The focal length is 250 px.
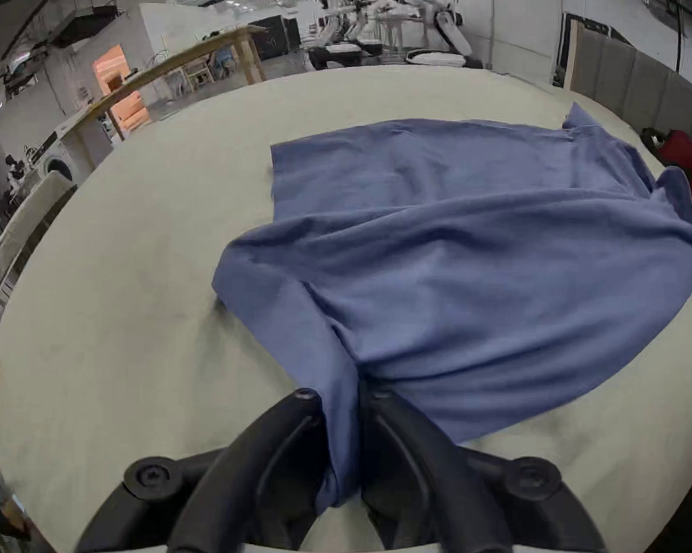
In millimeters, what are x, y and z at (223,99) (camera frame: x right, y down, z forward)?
(-392, -567, 601)

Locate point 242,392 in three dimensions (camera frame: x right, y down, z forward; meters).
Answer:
(-0.058, 0.066, 0.124)

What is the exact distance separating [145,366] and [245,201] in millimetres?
173

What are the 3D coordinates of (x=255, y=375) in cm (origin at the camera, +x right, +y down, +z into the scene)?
(-5.1, 5.7, 12.9)

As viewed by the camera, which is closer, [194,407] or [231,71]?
[194,407]

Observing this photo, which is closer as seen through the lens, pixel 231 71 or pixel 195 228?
pixel 195 228

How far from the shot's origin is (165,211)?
244 mm

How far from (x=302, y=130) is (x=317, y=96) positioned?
19.2cm

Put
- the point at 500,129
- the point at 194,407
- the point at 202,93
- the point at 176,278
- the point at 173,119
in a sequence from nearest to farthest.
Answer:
the point at 194,407 < the point at 176,278 < the point at 500,129 < the point at 173,119 < the point at 202,93

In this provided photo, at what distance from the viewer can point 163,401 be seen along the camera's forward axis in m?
0.121

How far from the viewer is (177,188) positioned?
0.901 feet

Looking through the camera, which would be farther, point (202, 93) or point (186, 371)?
point (202, 93)

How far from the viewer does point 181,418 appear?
115mm

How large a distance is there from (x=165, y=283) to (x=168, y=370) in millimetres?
81

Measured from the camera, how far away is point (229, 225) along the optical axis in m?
0.207

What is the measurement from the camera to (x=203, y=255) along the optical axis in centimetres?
18.9

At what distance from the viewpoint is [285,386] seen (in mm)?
124

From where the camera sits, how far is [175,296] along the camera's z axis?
0.168 m

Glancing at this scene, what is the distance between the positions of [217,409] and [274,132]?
0.363 m

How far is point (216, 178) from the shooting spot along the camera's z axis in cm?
26.6

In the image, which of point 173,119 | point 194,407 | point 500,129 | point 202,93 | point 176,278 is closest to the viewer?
point 194,407

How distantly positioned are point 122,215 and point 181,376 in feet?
1.035

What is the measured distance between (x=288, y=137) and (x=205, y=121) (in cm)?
36.1
